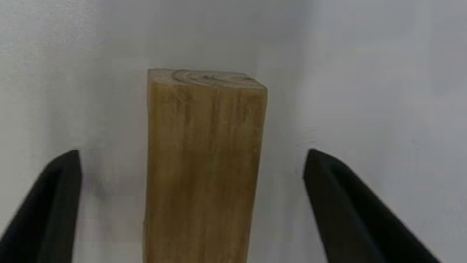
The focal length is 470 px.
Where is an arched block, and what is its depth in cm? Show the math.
Position in the image: (204, 179)
Opposite edges: (147, 179), (256, 183)
Apparent size = √((256 - 147)² + (183 - 179)²) = 109 px
Physical size ≈ 2.8 cm
Distance = focal length × physical size / apparent size = 470 × 2.8 / 109 = 12.1 cm
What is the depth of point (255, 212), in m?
0.155
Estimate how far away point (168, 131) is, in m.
0.113
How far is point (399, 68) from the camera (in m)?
0.142
